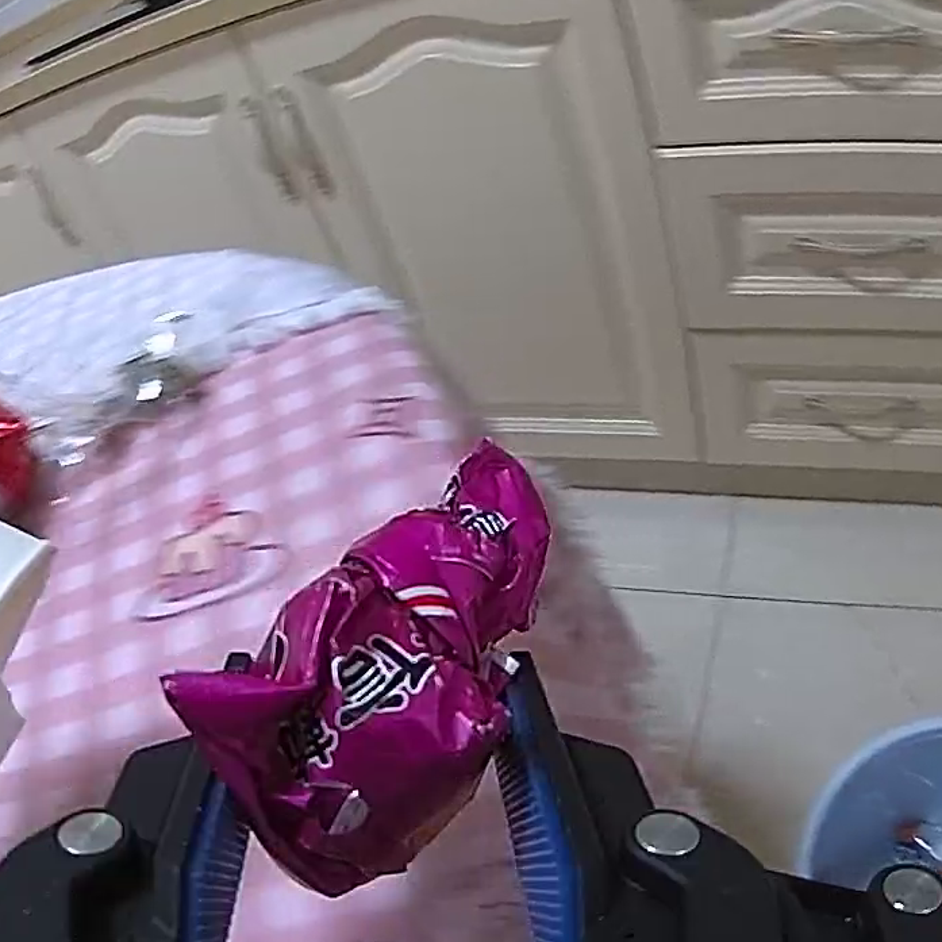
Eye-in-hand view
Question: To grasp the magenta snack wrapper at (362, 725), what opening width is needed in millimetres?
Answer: 33 millimeters.

